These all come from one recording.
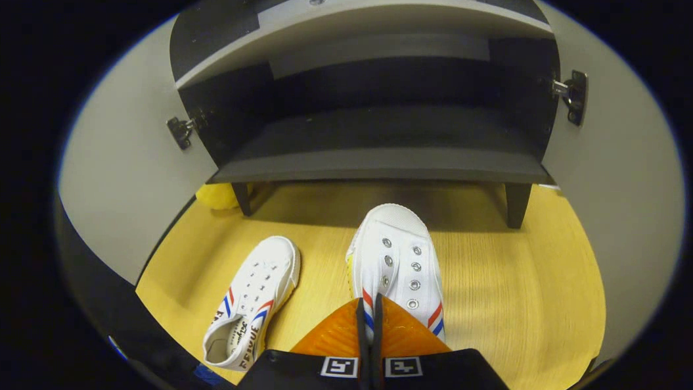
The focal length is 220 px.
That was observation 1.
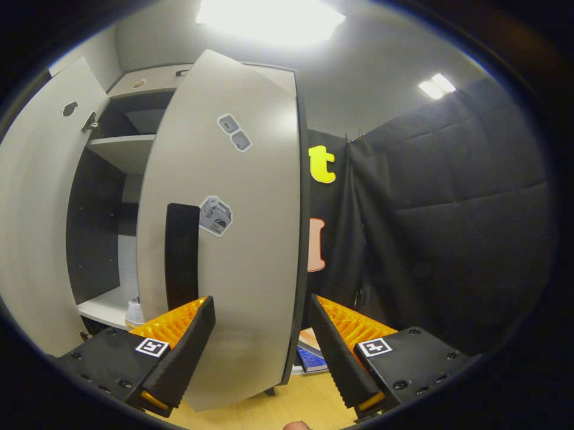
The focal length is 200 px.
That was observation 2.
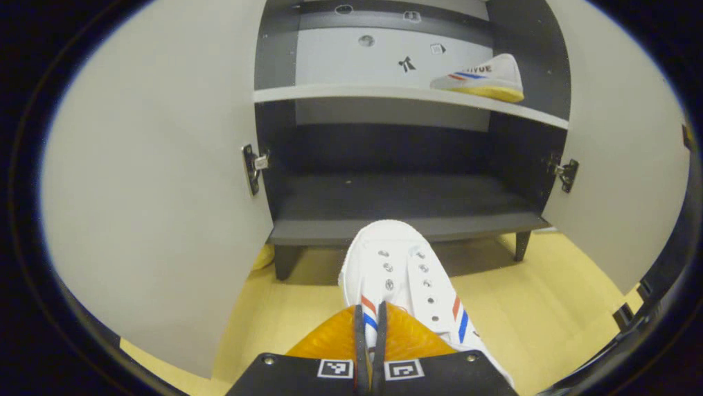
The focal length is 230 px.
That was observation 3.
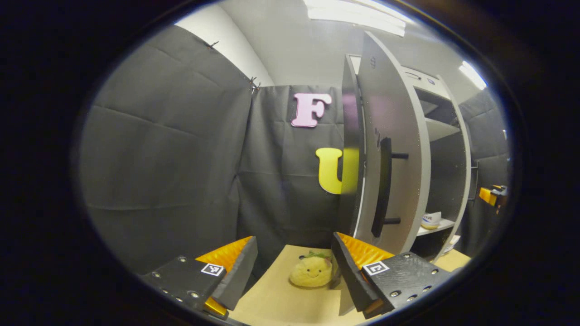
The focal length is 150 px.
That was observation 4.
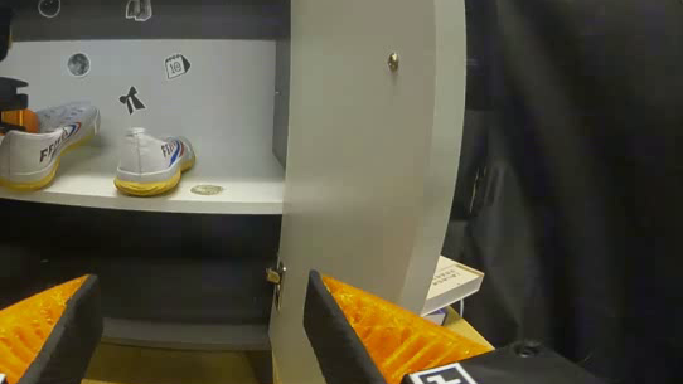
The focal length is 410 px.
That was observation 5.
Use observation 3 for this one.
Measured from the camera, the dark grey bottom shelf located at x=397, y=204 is 0.36 m away.
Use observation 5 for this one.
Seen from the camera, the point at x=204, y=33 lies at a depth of 0.58 m.
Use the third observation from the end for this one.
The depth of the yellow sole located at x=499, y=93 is 0.22 m.
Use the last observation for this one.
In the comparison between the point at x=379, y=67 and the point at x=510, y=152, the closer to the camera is the point at x=379, y=67.
